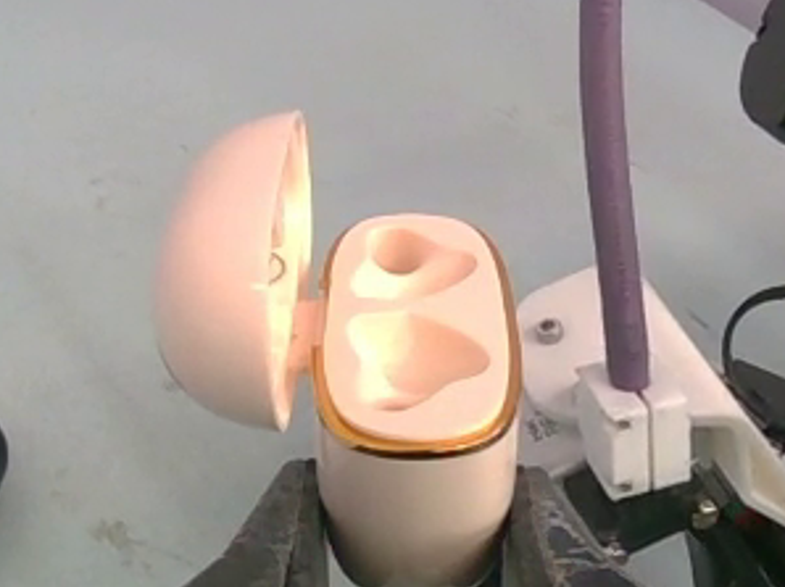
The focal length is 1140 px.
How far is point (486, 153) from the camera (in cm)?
59.4
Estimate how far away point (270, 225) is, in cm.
11.8
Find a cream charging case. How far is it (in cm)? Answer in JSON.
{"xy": [396, 335], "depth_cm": 13.0}
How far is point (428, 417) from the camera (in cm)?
11.6
